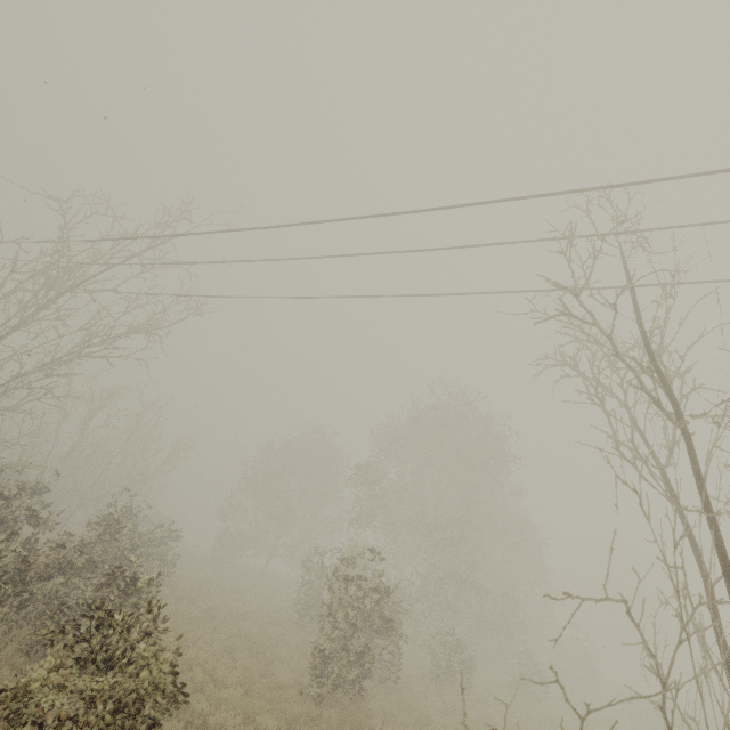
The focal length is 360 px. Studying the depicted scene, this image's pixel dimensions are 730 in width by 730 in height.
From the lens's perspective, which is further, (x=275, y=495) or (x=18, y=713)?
(x=275, y=495)

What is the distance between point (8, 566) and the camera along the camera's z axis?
755cm

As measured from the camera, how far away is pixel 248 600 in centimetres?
2078

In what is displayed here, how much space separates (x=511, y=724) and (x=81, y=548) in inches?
657

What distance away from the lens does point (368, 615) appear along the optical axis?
1055 cm

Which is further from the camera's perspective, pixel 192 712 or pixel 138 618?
pixel 192 712

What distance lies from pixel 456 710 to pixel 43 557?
15.5 m

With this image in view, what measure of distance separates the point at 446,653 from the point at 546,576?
17.3 metres

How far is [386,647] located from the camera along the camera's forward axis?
46.5 feet

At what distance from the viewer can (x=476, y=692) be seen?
16094 mm

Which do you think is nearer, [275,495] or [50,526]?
[50,526]

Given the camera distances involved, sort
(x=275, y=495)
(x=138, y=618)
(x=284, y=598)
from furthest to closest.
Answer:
1. (x=275, y=495)
2. (x=284, y=598)
3. (x=138, y=618)

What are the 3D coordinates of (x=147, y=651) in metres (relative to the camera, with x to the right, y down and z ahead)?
(-2.91, 3.85, 4.89)

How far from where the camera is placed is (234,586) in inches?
958

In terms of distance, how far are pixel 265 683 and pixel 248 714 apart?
2.61m

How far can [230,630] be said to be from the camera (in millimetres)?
13852

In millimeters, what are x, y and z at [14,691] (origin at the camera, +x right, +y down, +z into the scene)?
(-4114, 3833, 4281)

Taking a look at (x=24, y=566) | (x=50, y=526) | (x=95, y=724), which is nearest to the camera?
(x=95, y=724)

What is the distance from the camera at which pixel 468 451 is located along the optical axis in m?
26.6
